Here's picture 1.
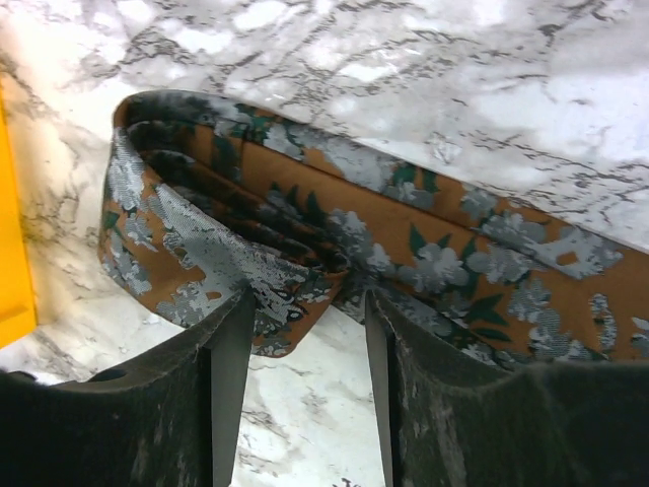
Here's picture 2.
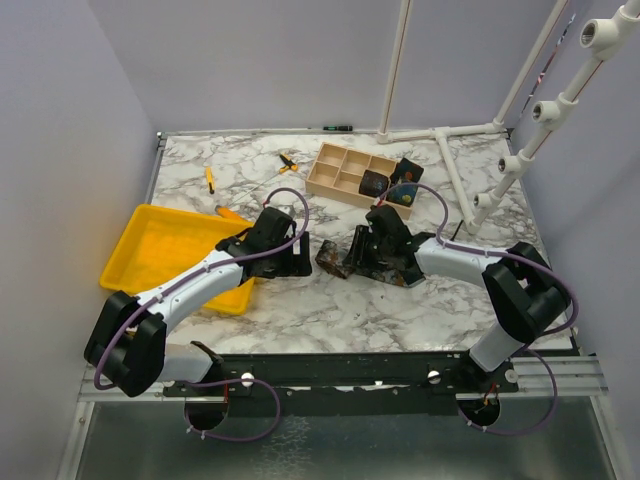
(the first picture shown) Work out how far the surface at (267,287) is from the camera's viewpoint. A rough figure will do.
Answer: about 14 centimeters
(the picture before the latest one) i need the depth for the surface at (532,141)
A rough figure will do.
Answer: about 12 centimeters
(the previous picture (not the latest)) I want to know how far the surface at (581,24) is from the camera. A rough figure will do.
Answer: about 11 centimeters
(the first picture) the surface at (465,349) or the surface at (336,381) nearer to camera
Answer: the surface at (465,349)
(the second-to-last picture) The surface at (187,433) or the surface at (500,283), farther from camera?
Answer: the surface at (500,283)
